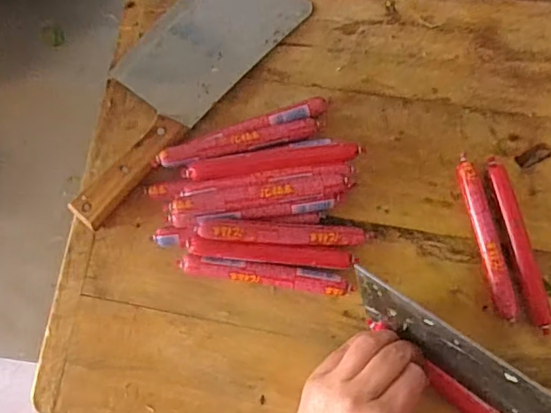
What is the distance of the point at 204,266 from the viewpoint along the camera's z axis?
0.421 m

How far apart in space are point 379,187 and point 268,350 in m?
0.166

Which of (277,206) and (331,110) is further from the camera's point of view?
(331,110)

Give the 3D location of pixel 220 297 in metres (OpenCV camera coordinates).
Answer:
(-0.044, 0.074, 0.424)

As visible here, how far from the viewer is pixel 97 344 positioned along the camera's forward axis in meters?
0.412

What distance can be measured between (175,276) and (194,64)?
0.188 metres

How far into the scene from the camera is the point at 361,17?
483 millimetres

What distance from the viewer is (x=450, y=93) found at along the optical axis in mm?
468

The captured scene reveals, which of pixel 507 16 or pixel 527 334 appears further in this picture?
pixel 507 16

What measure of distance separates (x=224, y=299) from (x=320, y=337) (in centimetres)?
8.4

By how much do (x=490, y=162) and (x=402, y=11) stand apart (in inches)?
6.28

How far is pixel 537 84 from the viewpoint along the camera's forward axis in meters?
0.472

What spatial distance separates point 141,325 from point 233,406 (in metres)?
0.097

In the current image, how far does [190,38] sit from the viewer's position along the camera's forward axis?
1.548 ft

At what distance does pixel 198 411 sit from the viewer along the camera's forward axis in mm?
403

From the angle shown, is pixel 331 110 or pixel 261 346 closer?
pixel 261 346

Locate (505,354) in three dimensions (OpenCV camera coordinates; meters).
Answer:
(0.183, 0.118, 0.417)

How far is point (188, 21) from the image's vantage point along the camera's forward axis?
476 mm

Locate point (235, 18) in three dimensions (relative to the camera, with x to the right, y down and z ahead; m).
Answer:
(-0.036, -0.171, 0.476)

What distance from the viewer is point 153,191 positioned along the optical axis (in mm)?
437

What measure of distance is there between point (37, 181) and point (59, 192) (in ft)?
0.075
